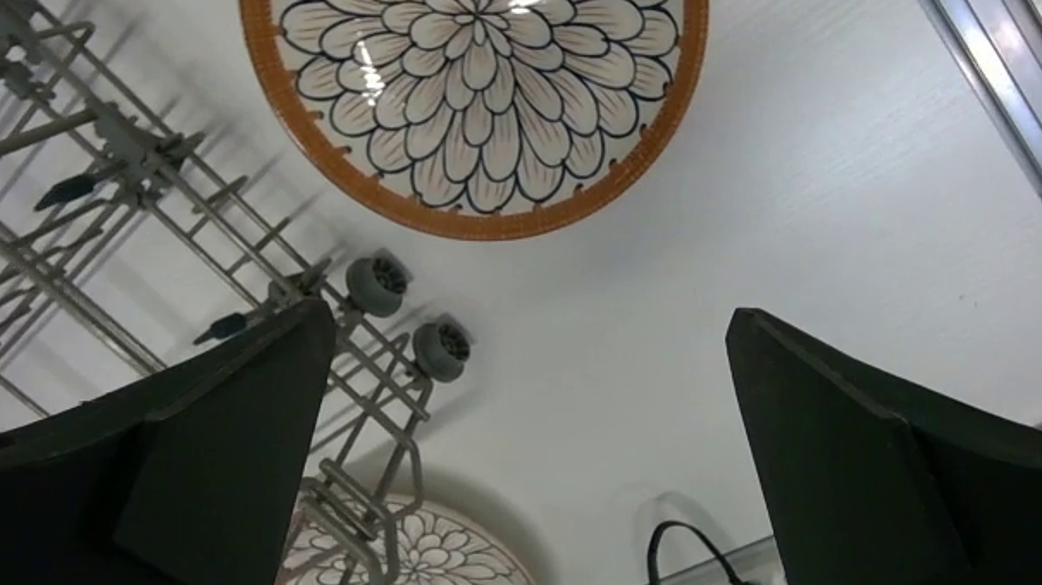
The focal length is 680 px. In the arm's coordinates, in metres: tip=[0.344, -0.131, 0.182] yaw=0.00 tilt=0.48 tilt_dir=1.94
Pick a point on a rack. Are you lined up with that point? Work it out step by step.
Rack: pixel (49, 97)
Spot straight below the gripper: (600, 115)
Gap right in the image: about -0.292 m
Gap up in the image: about -0.002 m
Image right, in the arm's axes = (cos(yaw), sin(yaw)) = (cos(0.00), sin(0.00)) = (1.000, 0.000)
Image up, in the arm's axes = (-sin(yaw), cos(yaw)) = (0.000, 1.000)
Move = gap right * image right + gap up * image up = -0.292 * (1.000, 0.000) + (-0.002) * (0.000, 1.000) = (-0.292, -0.002) m
New position = tip + move = (0.344, -0.131) + (-0.292, -0.002) = (0.052, -0.133) m
Distance to move = sqrt((-0.292)^2 + (-0.002)^2) = 0.292 m
Lined up (within 0.02 m)? 0.292 >= 0.02, so no
